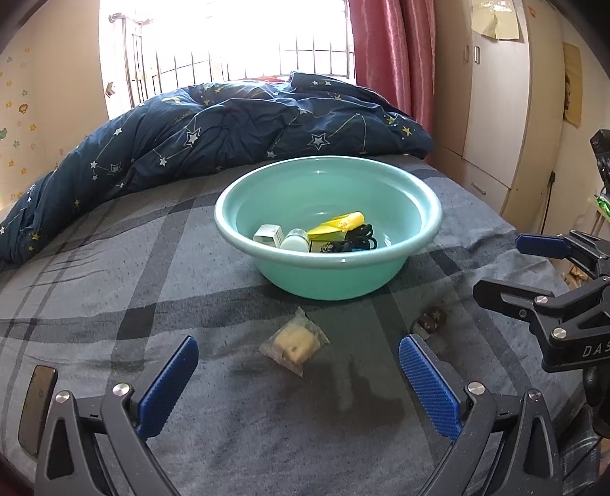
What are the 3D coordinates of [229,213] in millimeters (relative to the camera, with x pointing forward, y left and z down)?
(277, 89, -42)

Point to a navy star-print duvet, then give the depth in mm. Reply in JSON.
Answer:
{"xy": [222, 131], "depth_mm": 566}

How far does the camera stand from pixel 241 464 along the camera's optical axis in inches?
5.02

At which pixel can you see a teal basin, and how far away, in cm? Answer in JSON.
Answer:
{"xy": [340, 278], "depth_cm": 21.9}

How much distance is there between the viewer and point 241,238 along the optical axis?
208mm

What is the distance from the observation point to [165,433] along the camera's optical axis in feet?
0.454

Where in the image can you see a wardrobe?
[495, 96]

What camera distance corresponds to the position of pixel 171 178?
0.591 m

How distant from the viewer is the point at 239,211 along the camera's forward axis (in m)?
0.303

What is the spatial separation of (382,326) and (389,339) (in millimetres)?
16

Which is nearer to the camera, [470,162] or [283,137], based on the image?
[283,137]

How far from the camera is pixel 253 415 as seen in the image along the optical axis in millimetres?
163

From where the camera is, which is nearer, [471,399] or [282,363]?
[471,399]

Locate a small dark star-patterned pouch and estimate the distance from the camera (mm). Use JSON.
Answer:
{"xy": [432, 320], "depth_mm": 222}

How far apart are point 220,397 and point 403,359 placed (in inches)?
6.38

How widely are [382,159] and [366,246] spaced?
0.430m

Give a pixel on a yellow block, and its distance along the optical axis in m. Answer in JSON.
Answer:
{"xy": [295, 343], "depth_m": 0.208}

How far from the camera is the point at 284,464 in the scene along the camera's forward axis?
12.9cm

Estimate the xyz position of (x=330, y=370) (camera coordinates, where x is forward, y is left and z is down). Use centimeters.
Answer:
(19.9, -2.4, 10.9)

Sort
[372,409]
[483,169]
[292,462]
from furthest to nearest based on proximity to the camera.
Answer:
1. [483,169]
2. [372,409]
3. [292,462]

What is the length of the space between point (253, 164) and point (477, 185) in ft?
3.503

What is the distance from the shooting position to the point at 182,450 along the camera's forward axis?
0.130m

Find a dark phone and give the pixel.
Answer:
[37,409]
